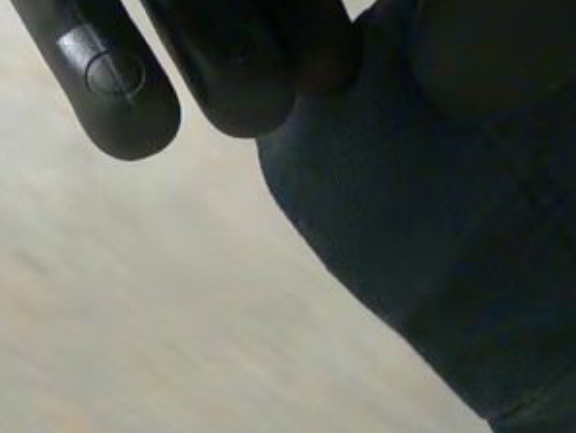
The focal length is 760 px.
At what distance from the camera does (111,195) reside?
0.653 metres

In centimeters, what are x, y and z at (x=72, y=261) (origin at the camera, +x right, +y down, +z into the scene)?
(-17.7, 3.5, 64.7)

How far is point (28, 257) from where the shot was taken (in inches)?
25.92

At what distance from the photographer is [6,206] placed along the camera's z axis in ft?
2.216

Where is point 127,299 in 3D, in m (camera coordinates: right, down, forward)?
(-0.128, 0.065, 0.627)

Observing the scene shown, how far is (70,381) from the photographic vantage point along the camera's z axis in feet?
2.041

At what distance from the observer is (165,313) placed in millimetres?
615

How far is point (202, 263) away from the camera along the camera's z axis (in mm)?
617

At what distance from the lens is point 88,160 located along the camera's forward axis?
26.19 inches

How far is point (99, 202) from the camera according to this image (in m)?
0.653

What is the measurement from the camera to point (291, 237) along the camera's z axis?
1.977 feet

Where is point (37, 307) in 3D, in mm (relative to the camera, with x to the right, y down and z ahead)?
(-204, 73, 644)
